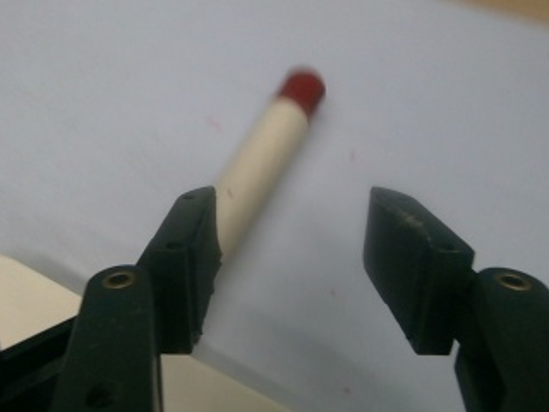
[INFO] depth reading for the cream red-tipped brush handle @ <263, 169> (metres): 0.17
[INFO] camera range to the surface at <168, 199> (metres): 0.17
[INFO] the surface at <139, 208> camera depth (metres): 0.17
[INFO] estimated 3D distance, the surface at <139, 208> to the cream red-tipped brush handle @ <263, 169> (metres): 0.06
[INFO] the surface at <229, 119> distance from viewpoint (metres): 0.20
